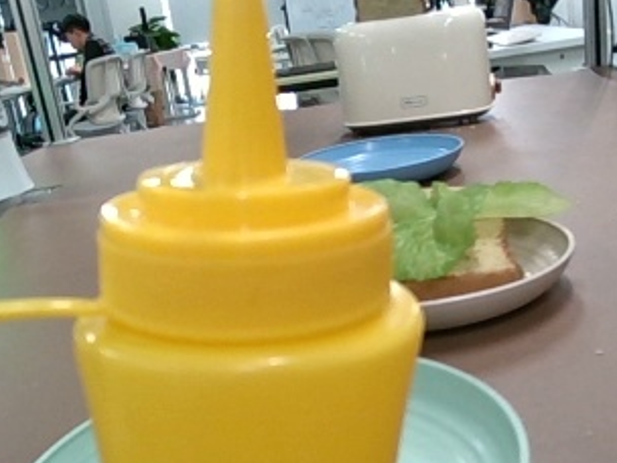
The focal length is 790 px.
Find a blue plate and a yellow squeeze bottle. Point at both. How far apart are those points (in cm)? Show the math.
Blue plate: pixel (384, 161), depth ~ 89.3 cm
Yellow squeeze bottle: pixel (248, 350), depth ~ 8.4 cm
Difference in the image plane ~ 16.6 cm
Depth difference = 89.3 - 8.4 = 80.9 cm
Straight-line distance = sqrt(difference in the image plane**2 + depth difference**2) = sqrt(16.6**2 + 80.9**2) = 82.6 cm
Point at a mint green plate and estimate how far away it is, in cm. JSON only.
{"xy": [465, 459], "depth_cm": 31.0}
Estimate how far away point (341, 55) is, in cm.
118.4
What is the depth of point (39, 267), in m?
0.72
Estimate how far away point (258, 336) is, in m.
0.08
